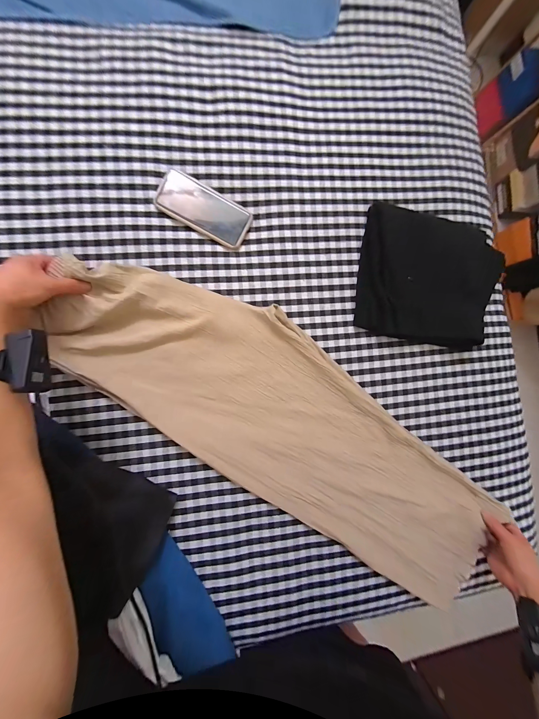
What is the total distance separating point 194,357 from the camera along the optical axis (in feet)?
1.393

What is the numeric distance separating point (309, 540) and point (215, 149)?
76.1 cm

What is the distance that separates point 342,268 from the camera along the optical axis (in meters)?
0.471

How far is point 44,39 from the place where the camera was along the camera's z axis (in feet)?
1.404

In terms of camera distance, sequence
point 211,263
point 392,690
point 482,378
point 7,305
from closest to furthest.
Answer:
point 7,305, point 211,263, point 482,378, point 392,690

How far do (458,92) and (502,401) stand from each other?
2.221ft

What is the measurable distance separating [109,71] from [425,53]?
635mm

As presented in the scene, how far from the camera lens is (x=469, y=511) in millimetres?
475

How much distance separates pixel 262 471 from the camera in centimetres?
44.4

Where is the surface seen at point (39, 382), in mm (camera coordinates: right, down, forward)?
(-268, 27, 278)

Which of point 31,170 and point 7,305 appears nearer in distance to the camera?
point 7,305

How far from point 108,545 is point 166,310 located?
0.374m

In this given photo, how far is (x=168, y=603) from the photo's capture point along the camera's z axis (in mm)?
394

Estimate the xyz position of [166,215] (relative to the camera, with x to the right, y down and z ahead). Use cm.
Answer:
(-18.8, -26.5, 43.8)

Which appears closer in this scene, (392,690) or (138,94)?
(138,94)

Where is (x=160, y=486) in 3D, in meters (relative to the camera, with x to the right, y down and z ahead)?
(-0.193, 0.227, 0.425)

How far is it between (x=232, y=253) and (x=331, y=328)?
0.784 ft

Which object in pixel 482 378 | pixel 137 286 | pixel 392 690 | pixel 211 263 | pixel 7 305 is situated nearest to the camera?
pixel 7 305

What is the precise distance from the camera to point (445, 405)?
0.485 meters

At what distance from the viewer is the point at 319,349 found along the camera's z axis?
451 millimetres

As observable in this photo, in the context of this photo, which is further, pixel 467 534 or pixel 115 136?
pixel 467 534

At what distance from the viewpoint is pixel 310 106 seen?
0.475 metres

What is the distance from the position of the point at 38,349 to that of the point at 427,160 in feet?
2.473
